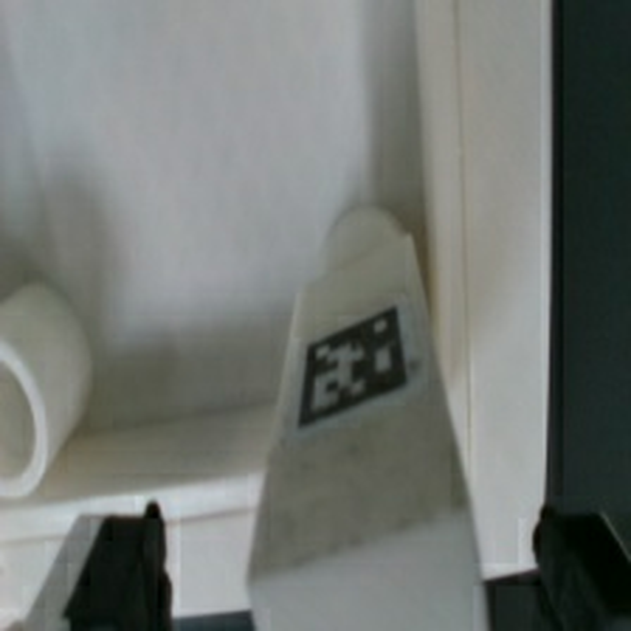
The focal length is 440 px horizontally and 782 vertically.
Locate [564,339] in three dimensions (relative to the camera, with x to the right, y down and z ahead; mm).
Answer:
(80, 5, 146)

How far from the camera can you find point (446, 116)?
0.109 meters

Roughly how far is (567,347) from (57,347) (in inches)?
6.55

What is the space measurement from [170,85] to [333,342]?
8.0cm

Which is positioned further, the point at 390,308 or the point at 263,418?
the point at 263,418

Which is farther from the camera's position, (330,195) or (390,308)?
(330,195)

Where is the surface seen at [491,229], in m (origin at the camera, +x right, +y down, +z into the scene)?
(0.044, -0.012, 0.114)

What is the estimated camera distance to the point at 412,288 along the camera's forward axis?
0.093m

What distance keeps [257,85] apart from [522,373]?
0.292 ft

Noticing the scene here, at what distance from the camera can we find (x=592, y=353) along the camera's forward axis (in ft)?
0.481

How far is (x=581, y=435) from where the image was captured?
0.153m

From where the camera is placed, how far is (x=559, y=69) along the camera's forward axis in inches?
5.10

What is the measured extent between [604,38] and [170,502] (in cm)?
14.8

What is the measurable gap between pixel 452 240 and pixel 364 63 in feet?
0.134

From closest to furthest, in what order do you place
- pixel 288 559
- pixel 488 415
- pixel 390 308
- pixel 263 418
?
pixel 288 559 < pixel 390 308 < pixel 488 415 < pixel 263 418

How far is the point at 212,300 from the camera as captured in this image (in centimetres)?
15.0

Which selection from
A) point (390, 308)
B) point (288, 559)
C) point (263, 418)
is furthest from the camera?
point (263, 418)

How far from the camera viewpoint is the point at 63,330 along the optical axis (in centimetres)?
14.8

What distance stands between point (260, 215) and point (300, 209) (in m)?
0.013

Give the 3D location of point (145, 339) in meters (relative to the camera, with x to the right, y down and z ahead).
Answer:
(-0.061, 0.006, 0.155)

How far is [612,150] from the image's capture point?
133mm

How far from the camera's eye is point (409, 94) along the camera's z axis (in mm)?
132

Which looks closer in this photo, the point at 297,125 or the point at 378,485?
the point at 378,485
